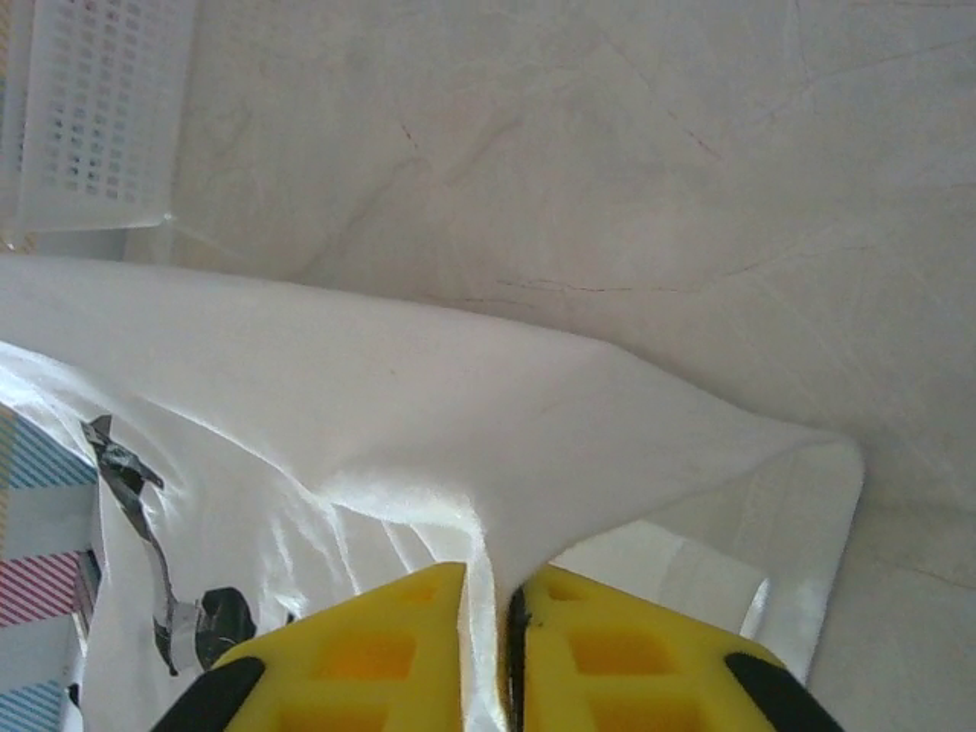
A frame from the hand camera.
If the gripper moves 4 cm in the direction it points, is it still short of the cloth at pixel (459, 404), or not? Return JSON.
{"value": true}
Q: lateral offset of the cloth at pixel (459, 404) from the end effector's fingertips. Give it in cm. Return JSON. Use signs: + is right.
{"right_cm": -0.9}
